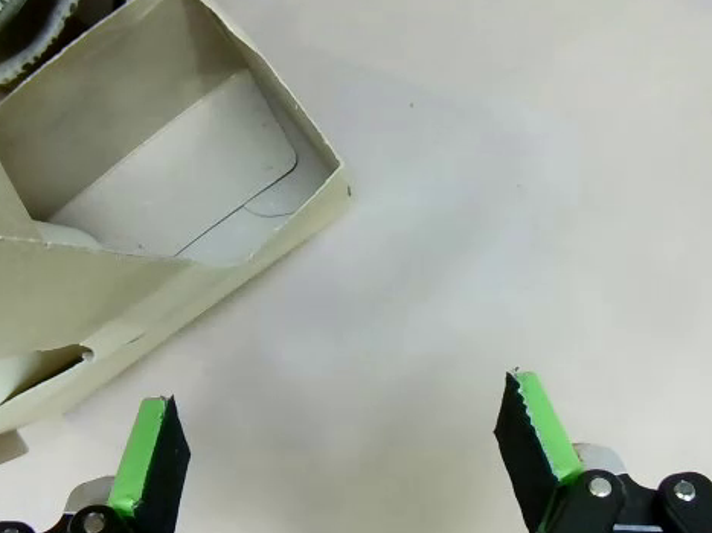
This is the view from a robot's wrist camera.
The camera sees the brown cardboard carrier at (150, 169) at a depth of 24.7 cm.
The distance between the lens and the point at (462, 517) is 23.0 cm.
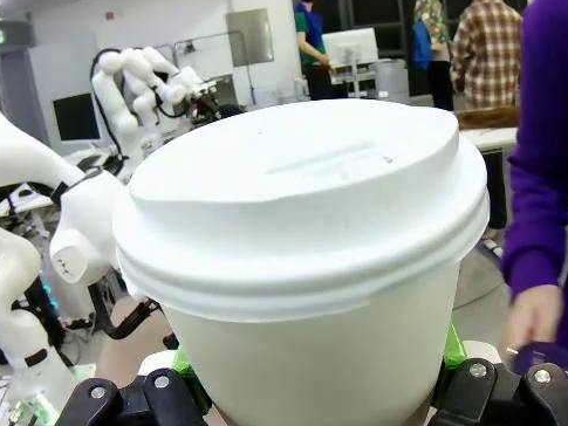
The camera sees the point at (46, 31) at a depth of 524.1 cm.
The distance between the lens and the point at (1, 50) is 438.4 cm.
